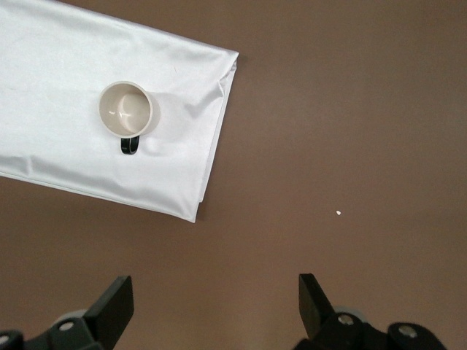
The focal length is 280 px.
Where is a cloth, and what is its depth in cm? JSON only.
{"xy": [59, 95], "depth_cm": 55.0}
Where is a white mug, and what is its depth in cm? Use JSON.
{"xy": [125, 109], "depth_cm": 55.8}
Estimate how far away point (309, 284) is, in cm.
13.4
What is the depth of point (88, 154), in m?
0.564
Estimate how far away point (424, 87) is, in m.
0.572
